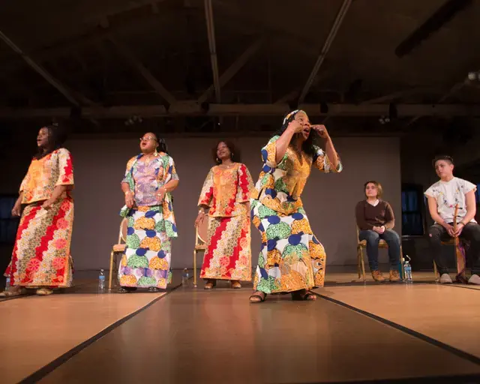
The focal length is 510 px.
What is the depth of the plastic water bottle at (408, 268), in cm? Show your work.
Edges: (406, 255), (408, 281)
Actual size ≈ 28.1 cm
Size in pixels = √((408 − 406)² + (281 − 255)²) = 26 px
Distance from the camera = focal length × actual size / size in pixels = 510 × 28.1 / 26 = 551.2 cm
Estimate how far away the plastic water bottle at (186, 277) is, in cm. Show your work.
Edges: (185, 267), (185, 285)
Actual size ≈ 19.5 cm
Size in pixels = 285 − 267 = 18 px
Distance from the camera = focal length × actual size / size in pixels = 510 × 19.5 / 18 = 552.5 cm
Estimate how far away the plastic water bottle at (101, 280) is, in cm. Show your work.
Edges: (102, 268), (101, 291)
Actual size ≈ 20.8 cm
Size in pixels = √((102 − 101)² + (291 − 268)²) = 23 px
Distance from the camera = focal length × actual size / size in pixels = 510 × 20.8 / 23 = 461.2 cm
